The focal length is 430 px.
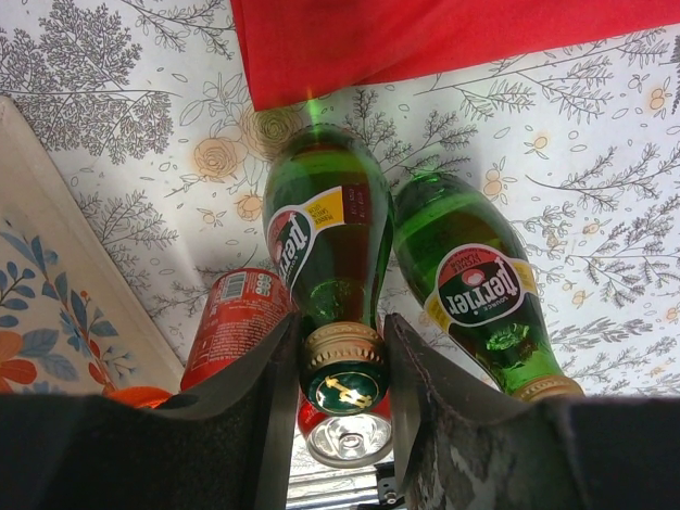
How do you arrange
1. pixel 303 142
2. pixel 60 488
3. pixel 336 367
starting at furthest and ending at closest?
1. pixel 303 142
2. pixel 336 367
3. pixel 60 488

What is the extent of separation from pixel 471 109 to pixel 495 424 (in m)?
0.267

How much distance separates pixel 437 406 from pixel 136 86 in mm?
260

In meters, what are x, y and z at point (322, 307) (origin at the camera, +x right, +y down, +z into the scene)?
(-0.006, 0.018, 0.145)

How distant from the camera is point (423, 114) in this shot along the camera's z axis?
27.2cm

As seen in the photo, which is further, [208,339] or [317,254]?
[208,339]

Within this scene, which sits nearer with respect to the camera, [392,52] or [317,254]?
[317,254]

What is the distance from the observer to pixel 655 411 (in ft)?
0.106

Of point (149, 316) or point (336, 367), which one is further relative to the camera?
point (149, 316)

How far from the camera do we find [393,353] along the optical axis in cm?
10.1

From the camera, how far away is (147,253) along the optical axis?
308 mm

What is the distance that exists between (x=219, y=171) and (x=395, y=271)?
0.150m

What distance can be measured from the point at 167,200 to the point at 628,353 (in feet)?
1.415

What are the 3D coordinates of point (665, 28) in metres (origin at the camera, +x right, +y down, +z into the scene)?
(0.198, -0.138, 0.256)

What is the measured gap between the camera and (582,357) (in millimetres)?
399

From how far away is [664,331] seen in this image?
390 millimetres

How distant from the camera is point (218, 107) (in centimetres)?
26.1

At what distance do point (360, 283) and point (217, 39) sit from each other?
0.176 meters

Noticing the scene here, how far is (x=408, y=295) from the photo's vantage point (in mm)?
347

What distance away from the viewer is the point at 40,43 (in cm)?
23.7

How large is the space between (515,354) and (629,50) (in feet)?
0.719

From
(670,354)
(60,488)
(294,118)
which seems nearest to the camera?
(60,488)

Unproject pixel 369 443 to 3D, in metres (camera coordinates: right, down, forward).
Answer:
(0.018, 0.114, 0.255)
